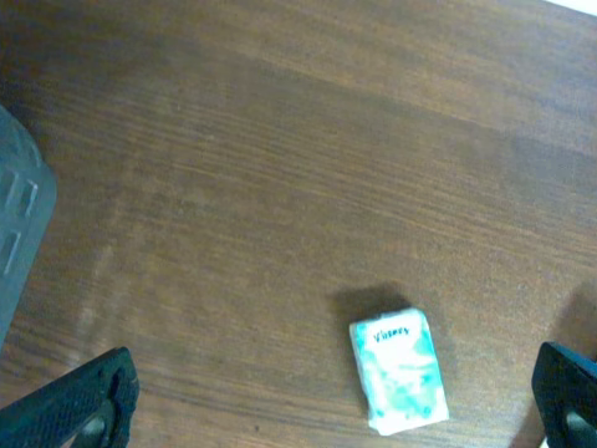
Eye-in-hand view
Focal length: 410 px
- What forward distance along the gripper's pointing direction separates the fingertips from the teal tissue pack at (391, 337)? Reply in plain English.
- Ignoring sideways offset, the teal tissue pack is ahead of the fingertips along the gripper's pointing direction by 146 mm.
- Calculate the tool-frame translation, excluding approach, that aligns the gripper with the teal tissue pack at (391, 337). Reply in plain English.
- The alignment correction needed for the teal tissue pack at (391, 337) in the tool frame is 36 mm right and 121 mm down.
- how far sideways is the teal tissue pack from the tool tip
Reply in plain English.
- Seen from the wrist camera, the teal tissue pack is offset from the fingertips by 36 mm right.
